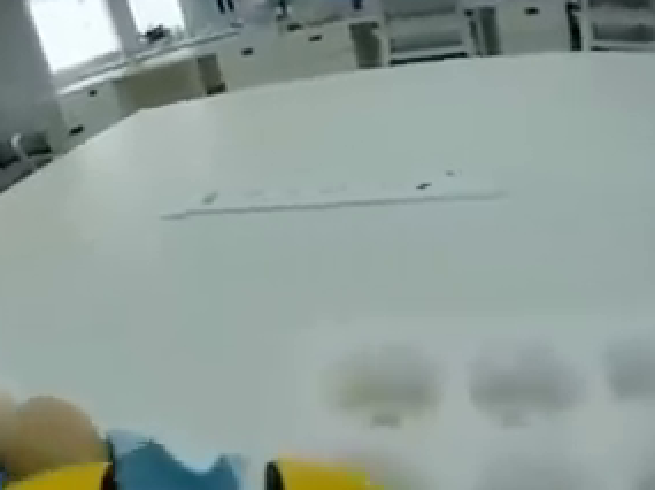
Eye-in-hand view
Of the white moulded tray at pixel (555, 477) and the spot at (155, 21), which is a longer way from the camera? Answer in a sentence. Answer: Between the white moulded tray at pixel (555, 477) and the spot at (155, 21), the greater distance from the camera belongs to the spot at (155, 21).
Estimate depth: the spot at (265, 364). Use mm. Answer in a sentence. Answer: The spot at (265, 364) appears at a camera distance of 237 millimetres.
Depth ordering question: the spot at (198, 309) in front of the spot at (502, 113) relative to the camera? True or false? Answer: True
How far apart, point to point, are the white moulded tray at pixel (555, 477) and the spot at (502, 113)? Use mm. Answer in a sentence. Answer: The estimated distance from the spot at (502, 113) to the white moulded tray at pixel (555, 477) is 452 millimetres.
